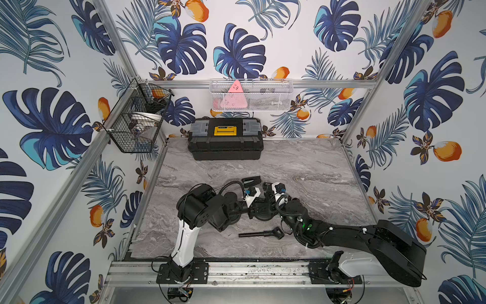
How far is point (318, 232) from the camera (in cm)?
60.7
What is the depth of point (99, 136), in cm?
69.7
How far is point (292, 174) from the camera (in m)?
1.07
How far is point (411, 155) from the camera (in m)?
0.76
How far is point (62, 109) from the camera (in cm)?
57.0
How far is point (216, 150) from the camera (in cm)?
103.0
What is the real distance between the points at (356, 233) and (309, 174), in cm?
57.7
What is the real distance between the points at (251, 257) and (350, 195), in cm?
60.2
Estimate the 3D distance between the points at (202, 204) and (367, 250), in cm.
45.6
